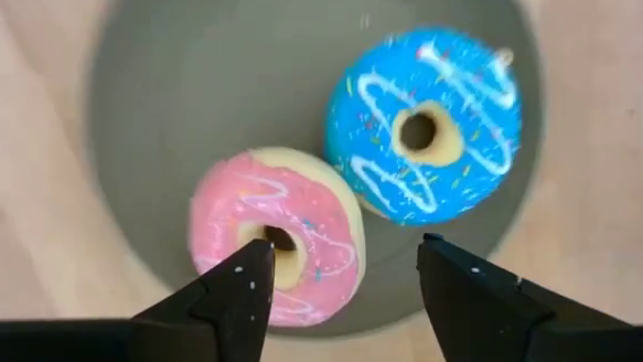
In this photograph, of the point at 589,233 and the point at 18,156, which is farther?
the point at 589,233

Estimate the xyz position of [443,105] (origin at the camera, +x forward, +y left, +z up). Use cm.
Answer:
(14.6, -5.0, 3.1)

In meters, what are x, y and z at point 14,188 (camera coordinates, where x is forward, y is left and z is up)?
(0.171, 0.153, -0.004)

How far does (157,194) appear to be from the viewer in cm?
17.0

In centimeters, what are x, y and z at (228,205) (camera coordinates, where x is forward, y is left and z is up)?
(14.3, 3.8, -1.0)

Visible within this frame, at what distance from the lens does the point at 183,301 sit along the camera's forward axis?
2.48 inches

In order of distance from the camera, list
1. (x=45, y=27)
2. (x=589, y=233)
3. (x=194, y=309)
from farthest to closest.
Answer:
(x=589, y=233)
(x=45, y=27)
(x=194, y=309)

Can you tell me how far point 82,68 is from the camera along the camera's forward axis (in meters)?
0.159

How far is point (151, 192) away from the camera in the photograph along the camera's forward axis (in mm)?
170

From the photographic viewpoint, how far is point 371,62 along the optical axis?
146 mm

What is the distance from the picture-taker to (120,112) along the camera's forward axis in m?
0.162

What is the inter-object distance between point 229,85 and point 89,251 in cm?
11.5

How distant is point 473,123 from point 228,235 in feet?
0.364

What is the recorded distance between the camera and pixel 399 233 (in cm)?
17.9

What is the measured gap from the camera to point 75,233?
0.179 metres

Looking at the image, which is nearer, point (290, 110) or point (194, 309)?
point (194, 309)

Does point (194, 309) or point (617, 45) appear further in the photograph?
point (617, 45)

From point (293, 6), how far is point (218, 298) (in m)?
0.135

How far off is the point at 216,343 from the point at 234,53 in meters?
0.134

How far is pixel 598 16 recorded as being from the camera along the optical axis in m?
0.168

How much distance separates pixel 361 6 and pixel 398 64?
1.47 inches

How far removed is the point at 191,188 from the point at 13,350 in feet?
0.461

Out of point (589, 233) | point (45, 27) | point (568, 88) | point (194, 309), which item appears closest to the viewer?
point (194, 309)
